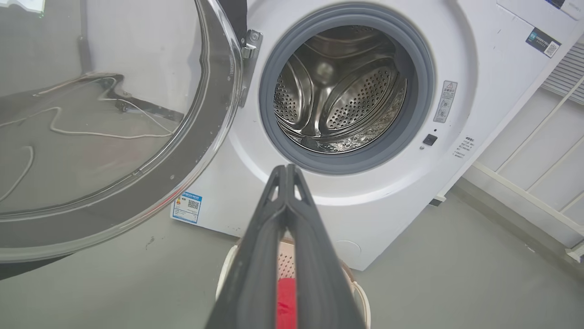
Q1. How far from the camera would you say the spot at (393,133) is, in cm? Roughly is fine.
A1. 50 centimetres

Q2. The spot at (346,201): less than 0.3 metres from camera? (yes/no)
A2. No

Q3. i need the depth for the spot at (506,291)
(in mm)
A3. 892 millimetres

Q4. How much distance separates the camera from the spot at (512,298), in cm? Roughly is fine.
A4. 87 centimetres

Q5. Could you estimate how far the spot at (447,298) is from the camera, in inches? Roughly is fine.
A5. 30 inches

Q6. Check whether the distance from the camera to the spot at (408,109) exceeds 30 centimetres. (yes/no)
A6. Yes

